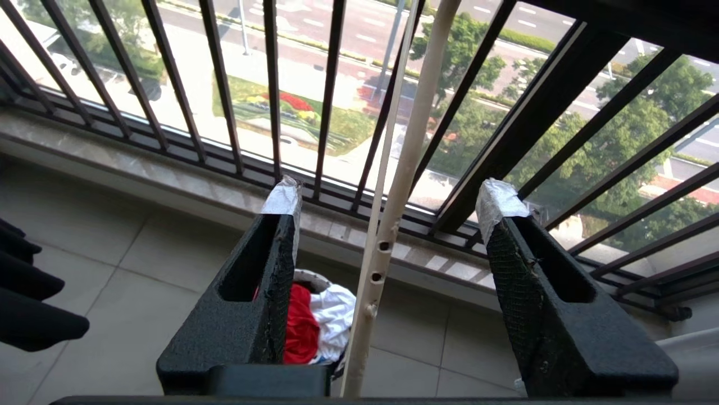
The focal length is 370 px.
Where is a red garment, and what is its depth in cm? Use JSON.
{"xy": [303, 328], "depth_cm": 91.2}
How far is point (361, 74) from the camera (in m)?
0.726
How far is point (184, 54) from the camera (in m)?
0.824
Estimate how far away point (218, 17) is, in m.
0.704
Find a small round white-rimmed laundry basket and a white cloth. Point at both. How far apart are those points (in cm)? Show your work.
Small round white-rimmed laundry basket: at (308, 279), depth: about 101.4 cm
White cloth: at (330, 302), depth: about 96.2 cm
Gap across the image: about 8.4 cm
Depth gap = 101.4 - 96.2 = 5.2 cm
Distance = sqrt(gap across the image^2 + depth gap^2) = sqrt(8.4^2 + 5.2^2) = 9.9 cm
